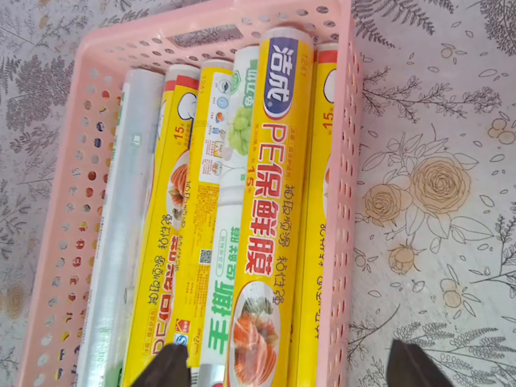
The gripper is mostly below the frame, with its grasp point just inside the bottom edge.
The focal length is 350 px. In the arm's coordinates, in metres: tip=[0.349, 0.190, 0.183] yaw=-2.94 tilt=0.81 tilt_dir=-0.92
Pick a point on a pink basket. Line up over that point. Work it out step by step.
Pink basket: at (309, 5)
Spot straight below the gripper: (387, 306)
Offset right in the image ≈ -0.027 m
Offset up in the image ≈ 0.183 m
Image right, in the arm's axes = (cos(yaw), sin(yaw)) = (cos(-2.94), sin(-2.94)) = (-0.980, -0.200)
Image up, in the arm's axes = (-sin(yaw), cos(yaw)) = (0.200, -0.980)
Move = offset right × image right + offset up × image up = -0.027 × (-0.980, -0.200) + 0.183 × (0.200, -0.980) = (0.063, -0.174) m
Goal = tip + move = (0.349, 0.190) + (0.063, -0.174) = (0.412, 0.016) m
Distance to move = √(0.063² + (-0.174)²) = 0.185 m
Lined up already (within 0.02 m)? 0.185 ≥ 0.02, so no
